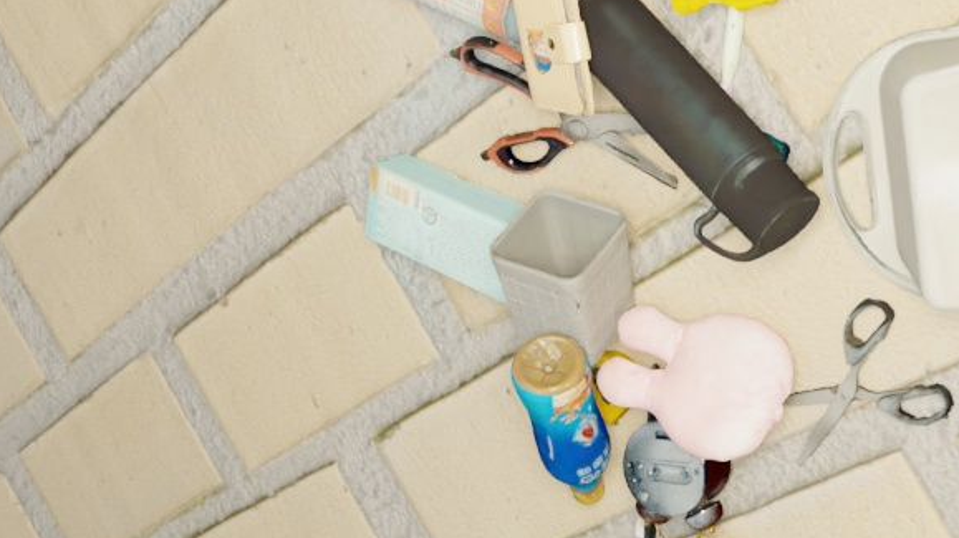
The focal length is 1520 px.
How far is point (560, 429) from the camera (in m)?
1.27
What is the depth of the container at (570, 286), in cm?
127.3
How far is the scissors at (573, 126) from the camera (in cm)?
126.6
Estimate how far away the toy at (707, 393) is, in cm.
124.5
